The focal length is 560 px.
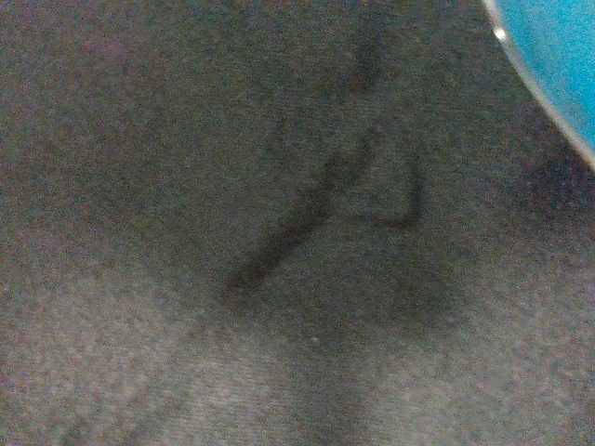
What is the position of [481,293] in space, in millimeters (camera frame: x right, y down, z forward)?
(30, 11, 93)

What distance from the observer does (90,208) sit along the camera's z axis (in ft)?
0.31

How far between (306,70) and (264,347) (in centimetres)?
4.7

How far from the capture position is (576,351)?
3.65 inches

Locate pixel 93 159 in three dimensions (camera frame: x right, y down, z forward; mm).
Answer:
(-34, -11, 95)

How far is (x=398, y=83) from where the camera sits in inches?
3.69

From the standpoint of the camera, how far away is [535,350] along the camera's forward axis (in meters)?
0.09

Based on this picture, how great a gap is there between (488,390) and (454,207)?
0.100 ft

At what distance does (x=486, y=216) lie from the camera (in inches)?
3.67

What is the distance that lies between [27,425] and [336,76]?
78mm

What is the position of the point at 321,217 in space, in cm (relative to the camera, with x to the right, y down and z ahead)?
(0.4, -0.1, 9.4)

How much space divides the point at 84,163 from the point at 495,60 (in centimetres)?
7.0

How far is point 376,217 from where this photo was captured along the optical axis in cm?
9.4

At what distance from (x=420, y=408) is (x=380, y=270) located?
0.077 ft

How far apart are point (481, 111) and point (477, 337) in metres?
0.04

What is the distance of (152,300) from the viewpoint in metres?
0.10

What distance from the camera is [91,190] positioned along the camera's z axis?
0.313ft

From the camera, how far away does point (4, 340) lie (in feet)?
0.31
